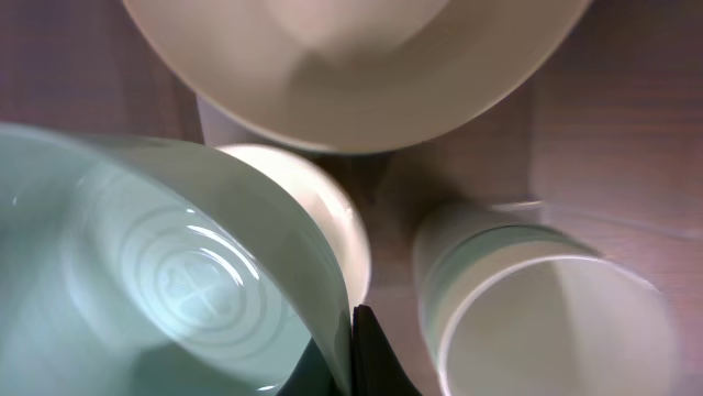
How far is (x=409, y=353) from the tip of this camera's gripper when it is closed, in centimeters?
18.9

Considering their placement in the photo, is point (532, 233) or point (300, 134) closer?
point (532, 233)

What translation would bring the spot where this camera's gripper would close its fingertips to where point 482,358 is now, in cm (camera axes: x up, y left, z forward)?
(-2.4, -4.9, 3.4)

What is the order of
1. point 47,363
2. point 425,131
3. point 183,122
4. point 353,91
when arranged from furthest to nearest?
point 183,122, point 353,91, point 425,131, point 47,363

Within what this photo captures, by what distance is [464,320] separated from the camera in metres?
0.121

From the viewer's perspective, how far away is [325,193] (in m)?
0.221

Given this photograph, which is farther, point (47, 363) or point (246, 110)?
point (246, 110)

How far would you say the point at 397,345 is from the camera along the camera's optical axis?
0.259 meters

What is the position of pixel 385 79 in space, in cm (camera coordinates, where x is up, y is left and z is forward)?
(6.4, -1.8, 19.2)

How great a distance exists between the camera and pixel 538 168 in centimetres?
23.3

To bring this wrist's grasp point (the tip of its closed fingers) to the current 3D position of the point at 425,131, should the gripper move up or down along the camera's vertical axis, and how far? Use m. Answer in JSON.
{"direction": "up", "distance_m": 0.064}

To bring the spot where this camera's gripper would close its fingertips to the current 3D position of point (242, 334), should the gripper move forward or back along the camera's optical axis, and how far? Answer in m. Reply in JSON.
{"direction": "forward", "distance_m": 0.029}

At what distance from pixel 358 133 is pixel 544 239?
3.57 inches

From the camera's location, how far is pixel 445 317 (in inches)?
4.85

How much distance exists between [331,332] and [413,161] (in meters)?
0.170

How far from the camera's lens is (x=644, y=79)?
22.2 cm

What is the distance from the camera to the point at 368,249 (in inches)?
9.37

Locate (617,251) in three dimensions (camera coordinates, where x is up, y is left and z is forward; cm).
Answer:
(-3.6, -18.5, 24.6)

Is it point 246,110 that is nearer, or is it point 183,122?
point 246,110

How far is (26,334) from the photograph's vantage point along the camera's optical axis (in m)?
0.113

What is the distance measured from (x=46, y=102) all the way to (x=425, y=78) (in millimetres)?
232

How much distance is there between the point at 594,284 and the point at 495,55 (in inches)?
4.03

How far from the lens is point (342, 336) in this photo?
7.7 centimetres

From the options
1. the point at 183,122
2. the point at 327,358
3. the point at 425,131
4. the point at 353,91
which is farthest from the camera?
the point at 183,122

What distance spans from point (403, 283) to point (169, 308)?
16.0 cm

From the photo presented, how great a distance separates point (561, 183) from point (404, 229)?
108mm

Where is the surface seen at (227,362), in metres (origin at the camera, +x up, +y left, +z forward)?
(-0.059, 0.045, 0.129)
